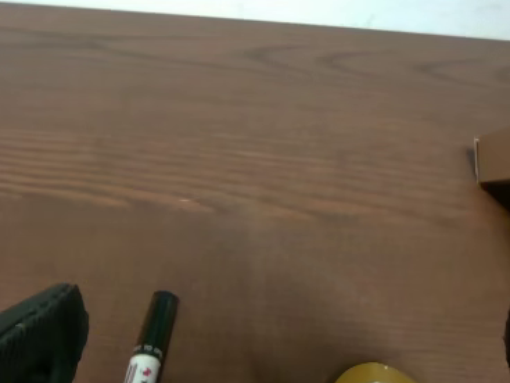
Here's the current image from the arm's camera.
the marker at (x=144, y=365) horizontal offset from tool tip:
7.3 centimeters left
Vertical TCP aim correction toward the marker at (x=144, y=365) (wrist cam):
down
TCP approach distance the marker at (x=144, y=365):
8.3 centimeters
